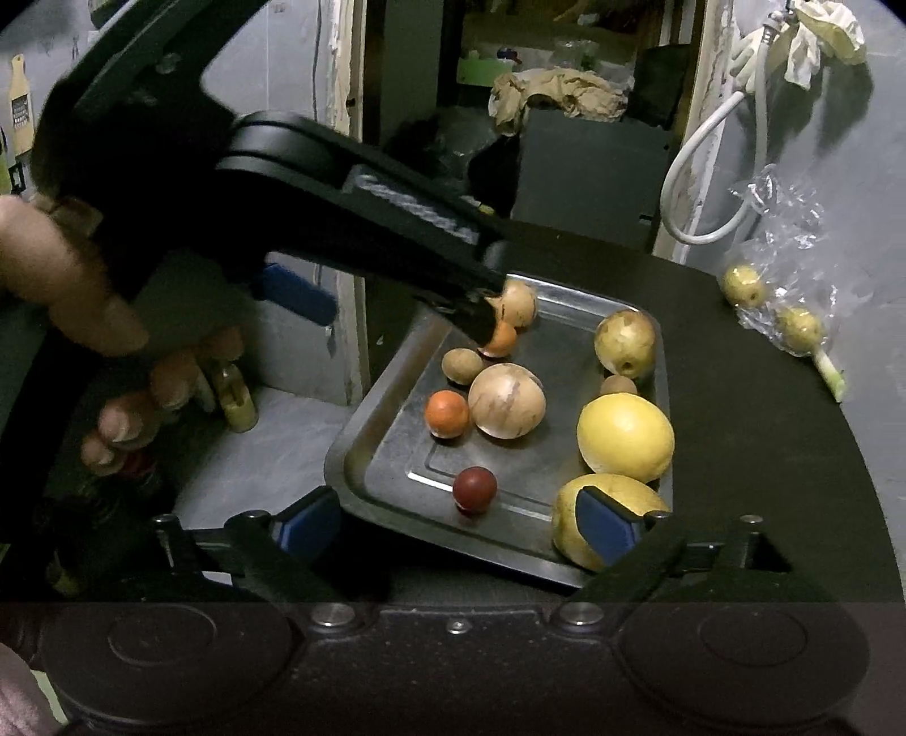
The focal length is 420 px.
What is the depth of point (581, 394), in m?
0.323
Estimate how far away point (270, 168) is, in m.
0.079
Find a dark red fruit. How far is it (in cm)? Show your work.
Pixel: (474, 490)
Opposite edges: (474, 466), (474, 516)
Span in pixels = 516 - 466 = 50 px
True span ≈ 2.8 cm
Distance = focal length × true span / span in pixels = 420 × 2.8 / 50 = 23.5 cm
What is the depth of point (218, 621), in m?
0.048
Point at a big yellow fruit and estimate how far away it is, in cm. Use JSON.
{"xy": [626, 436], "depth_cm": 23.0}
